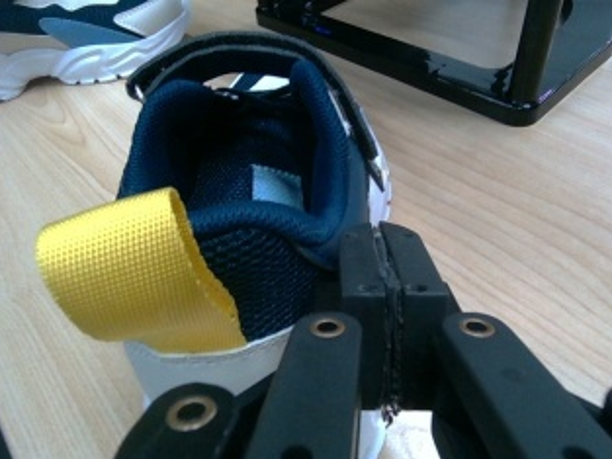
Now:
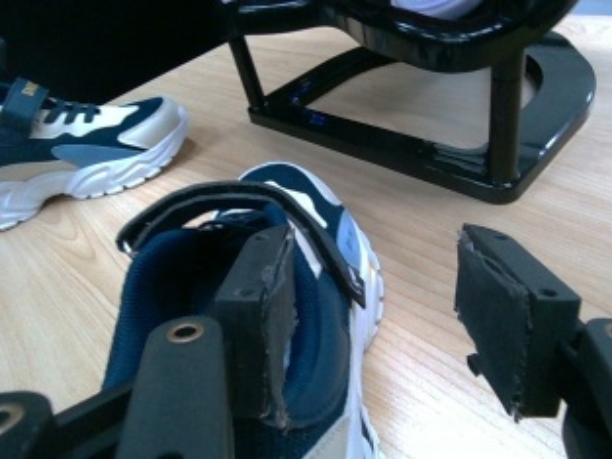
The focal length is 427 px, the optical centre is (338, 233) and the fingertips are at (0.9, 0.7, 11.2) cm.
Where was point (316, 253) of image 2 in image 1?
[342, 119]
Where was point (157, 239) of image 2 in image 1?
[173, 84]
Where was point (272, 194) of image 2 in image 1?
[303, 51]
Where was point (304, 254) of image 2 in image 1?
[336, 111]
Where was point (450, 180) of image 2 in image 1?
[467, 97]
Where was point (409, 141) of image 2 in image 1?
[427, 55]
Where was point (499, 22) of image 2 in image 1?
out of view
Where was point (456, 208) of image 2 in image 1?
[470, 125]
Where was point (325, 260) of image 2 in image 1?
[353, 127]
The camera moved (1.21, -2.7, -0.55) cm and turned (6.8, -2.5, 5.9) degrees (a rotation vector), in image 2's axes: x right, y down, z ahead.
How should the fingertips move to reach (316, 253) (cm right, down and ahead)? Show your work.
In image 1: (342, 119)
Lens distortion: small
With the camera's turn undone = (342, 119) rotated by (-6.8, 2.5, -5.9) degrees = (351, 171)
Shift in y = 171 - 253 = -82 px
Pixels from centre = 171 - 233 = -62 px
Depth = (focal length × move down - pixels from centre × move ahead) / shift = (427 × (-2.7) - (-62) × (-0.55)) / (-82) = (-1152.9 - 34.1) / (-82) = -1187 / (-82) = 14.5 cm
Right of the camera = (x - centre x) × depth / focal length = (316 - 338) × 14.5 / 427 = -0.7 cm
Down from the camera = (y - centre y) × depth / focal length = (253 - 233) × 14.5 / 427 = 0.7 cm
From the fingertips = (right, down, depth) - fingertips = (-0.7, 0.7, 14.5) - (0.9, 0.7, 11.2) = (-1.6, 0.0, 3.3) cm
Between the fingers? no
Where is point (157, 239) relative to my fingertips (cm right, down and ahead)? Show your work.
In image 1: (173, 84)
Lens distortion: small
With the camera's turn undone = (173, 84) rotated by (-6.8, 2.5, -5.9) degrees = (188, 156)
Shift in y = 156 - 239 = -83 px
Pixels from centre = 156 - 233 = -77 px
Depth = (focal length × move down - pixels from centre × move ahead) / shift = (427 × (-2.7) - (-77) × (-0.55)) / (-83) = (-1152.9 - 42.35) / (-83) = -1195.25 / (-83) = 14.4 cm
Right of the camera = (x - centre x) × depth / focal length = (157 - 338) × 14.4 / 427 = -6.1 cm
Down from the camera = (y - centre y) × depth / focal length = (239 - 233) × 14.4 / 427 = 0.2 cm
From the fingertips = (right, down, depth) - fingertips = (-6.1, 0.2, 14.4) - (0.9, 0.7, 11.2) = (-7.0, -0.5, 3.2) cm
Between the fingers? no
